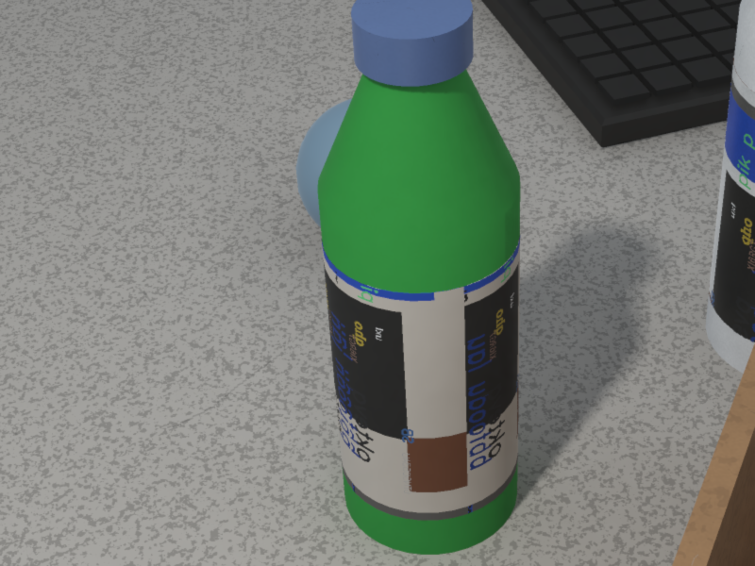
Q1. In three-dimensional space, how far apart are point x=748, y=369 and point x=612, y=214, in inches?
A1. 10.1

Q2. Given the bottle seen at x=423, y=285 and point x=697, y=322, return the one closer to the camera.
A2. bottle seen at x=423, y=285

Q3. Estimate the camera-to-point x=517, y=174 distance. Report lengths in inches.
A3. 15.9

